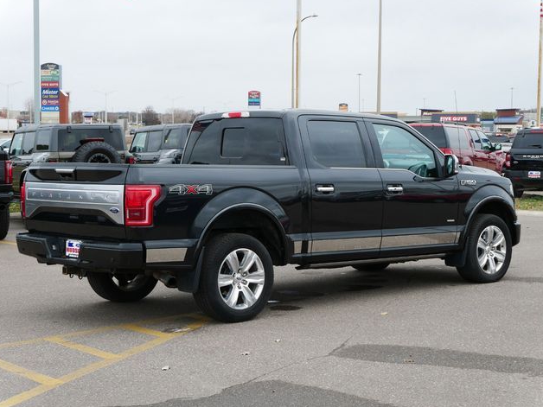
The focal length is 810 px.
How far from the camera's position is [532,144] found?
21.3 metres

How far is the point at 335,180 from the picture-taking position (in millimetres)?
7793

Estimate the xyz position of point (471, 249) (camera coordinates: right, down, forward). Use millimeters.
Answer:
(2235, 512, 9058)

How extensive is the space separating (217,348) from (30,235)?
232 cm

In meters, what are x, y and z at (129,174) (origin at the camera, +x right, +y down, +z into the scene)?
(-1.15, -0.24, 6.54)

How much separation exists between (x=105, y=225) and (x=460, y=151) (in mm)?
16214

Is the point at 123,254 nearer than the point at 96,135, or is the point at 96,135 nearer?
the point at 123,254

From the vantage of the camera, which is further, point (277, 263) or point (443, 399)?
point (277, 263)

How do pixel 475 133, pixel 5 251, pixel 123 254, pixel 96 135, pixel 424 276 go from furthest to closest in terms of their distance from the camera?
pixel 475 133 → pixel 96 135 → pixel 5 251 → pixel 424 276 → pixel 123 254

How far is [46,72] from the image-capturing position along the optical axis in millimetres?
47567

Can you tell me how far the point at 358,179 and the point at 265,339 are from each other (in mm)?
2190

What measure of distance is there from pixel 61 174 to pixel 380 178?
3.14m

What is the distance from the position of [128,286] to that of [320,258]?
196 cm

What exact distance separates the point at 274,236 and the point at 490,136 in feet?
180

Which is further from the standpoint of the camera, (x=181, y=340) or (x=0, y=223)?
(x=0, y=223)

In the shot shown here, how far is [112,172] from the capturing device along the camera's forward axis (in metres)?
6.61

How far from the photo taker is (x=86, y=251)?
22.0 ft

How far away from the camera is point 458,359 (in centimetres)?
586

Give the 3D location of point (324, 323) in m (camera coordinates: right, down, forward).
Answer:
(0.47, 1.05, 7.10)

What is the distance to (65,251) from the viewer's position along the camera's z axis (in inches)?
276

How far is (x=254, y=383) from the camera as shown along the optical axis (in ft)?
17.3

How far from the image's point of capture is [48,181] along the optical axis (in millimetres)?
7216

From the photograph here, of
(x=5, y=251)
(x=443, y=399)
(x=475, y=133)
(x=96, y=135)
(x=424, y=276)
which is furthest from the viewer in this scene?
(x=475, y=133)
